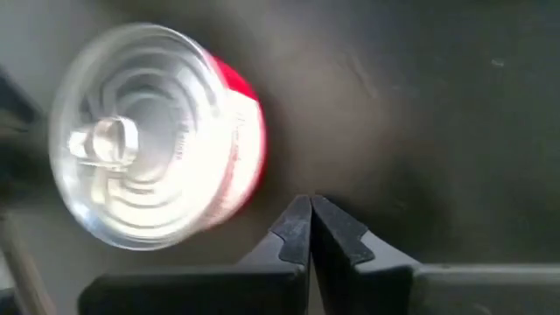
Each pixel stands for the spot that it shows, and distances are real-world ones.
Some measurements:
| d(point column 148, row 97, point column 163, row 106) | 0.008 m. |
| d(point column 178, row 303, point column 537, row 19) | 0.131 m. |
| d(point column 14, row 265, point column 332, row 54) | 0.236 m. |
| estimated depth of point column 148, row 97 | 0.108 m. |
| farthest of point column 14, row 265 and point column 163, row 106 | Point column 14, row 265. |
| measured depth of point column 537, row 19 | 0.094 m. |
